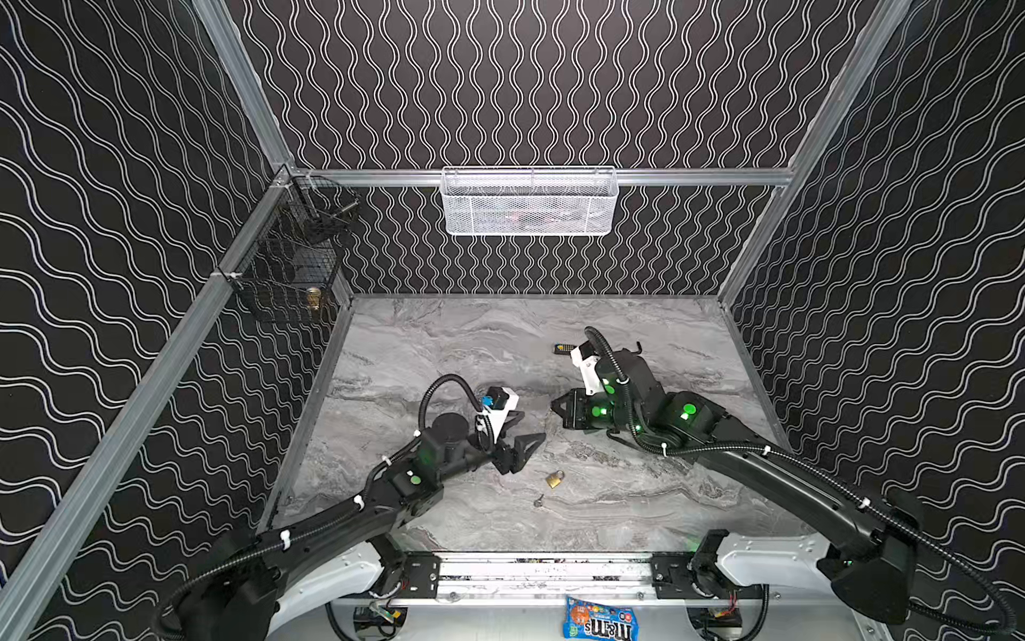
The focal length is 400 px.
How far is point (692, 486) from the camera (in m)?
0.868
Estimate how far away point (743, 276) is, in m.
1.162
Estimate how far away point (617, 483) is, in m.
0.874
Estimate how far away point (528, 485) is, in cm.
87.1
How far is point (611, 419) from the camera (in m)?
0.609
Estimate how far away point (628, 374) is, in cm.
52.0
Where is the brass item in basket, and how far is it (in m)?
(313, 292), 0.828 m
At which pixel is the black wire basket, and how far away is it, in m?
(288, 260), 0.954 m
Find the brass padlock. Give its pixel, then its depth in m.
(554, 479), 0.868 m
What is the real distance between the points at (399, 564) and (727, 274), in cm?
114.1
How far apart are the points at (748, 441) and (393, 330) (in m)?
0.928
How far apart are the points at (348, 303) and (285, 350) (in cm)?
31.0
